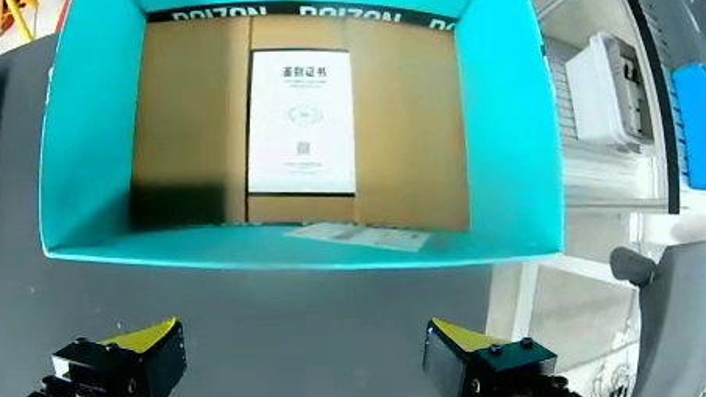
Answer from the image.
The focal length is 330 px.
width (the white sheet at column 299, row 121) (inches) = 4.4
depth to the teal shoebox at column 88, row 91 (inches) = 9.5
